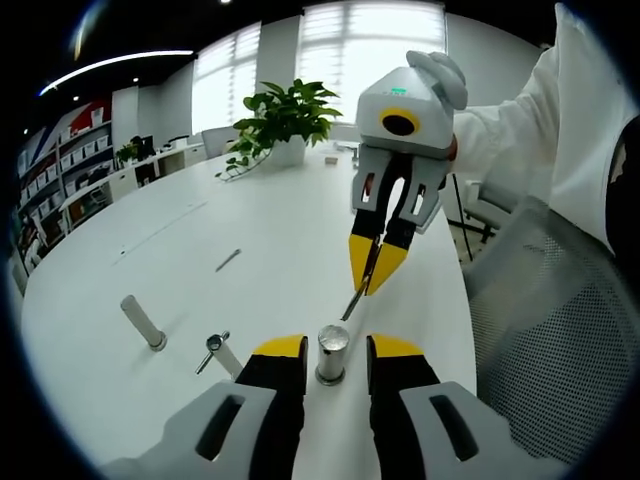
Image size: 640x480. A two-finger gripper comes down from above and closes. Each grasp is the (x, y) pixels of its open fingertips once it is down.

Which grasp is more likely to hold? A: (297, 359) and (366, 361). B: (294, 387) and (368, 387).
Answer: A

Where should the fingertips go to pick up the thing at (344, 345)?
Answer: [[304, 354], [359, 360]]

